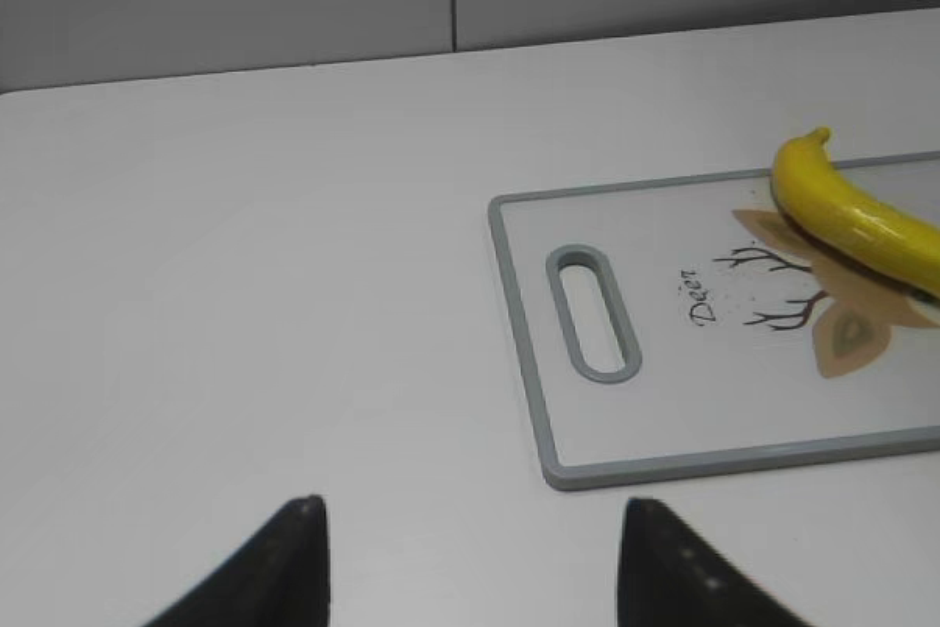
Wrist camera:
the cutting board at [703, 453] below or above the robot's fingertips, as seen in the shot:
above
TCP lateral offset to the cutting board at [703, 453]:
12 cm right
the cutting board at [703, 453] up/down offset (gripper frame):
11 cm down
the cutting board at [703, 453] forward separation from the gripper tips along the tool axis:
24 cm
